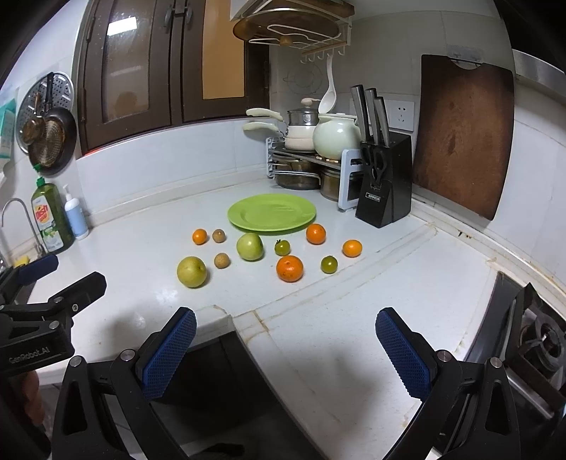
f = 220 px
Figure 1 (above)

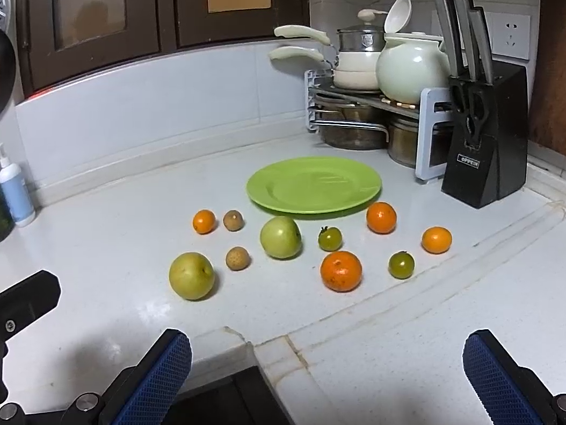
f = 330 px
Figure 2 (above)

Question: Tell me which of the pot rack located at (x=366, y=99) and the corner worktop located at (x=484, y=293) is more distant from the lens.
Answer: The pot rack is further away.

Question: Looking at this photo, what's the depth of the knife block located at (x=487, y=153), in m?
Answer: It's roughly 0.449 metres from the lens.

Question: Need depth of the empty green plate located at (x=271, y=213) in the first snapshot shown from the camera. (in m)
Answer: Close to 0.562 metres.

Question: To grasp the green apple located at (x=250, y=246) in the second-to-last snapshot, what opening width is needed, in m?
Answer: That'd be about 0.047 metres.

